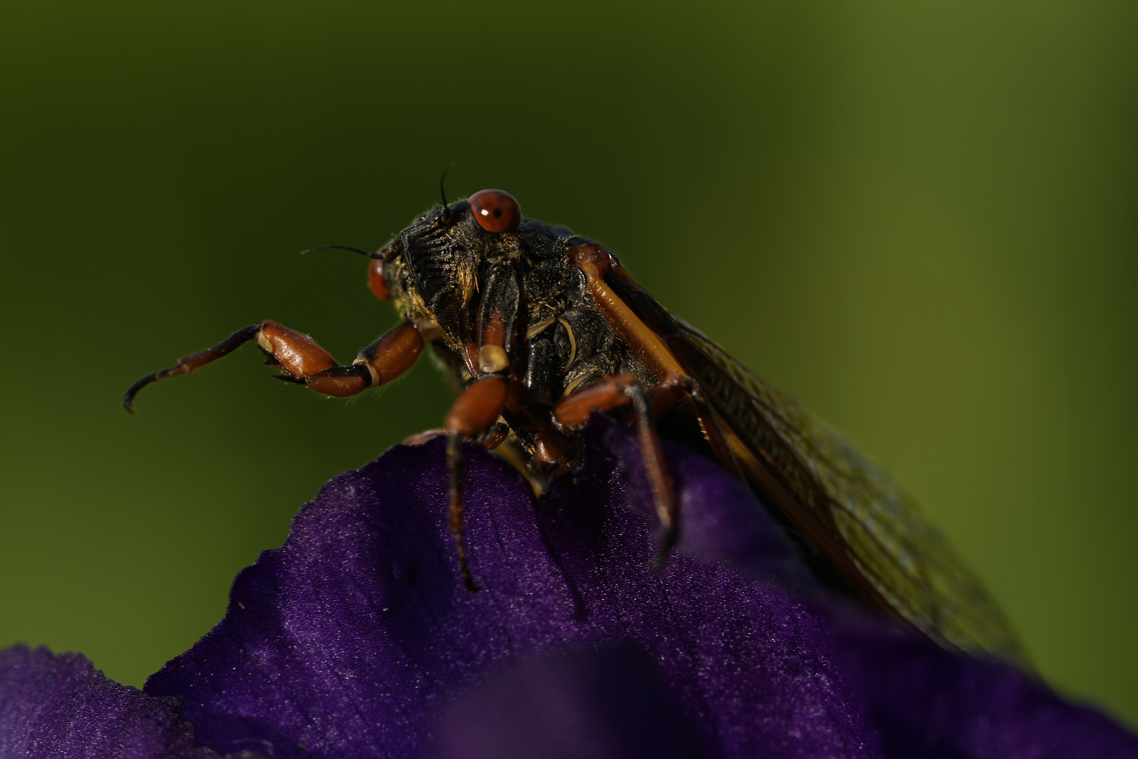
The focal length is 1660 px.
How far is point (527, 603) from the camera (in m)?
0.046
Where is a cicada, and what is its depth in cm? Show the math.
Position in the image: (635, 368)
Edge pixels: (369, 272), (1017, 648)
Size in the image = √((1017 − 369)² + (648 − 272)²) = 749 px
Actual size ≈ 2.7 cm
Distance = focal length × actual size / size in the image = 1660 × 2.7 / 749 = 6.0 cm
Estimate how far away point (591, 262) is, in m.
0.060
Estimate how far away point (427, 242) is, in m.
0.060
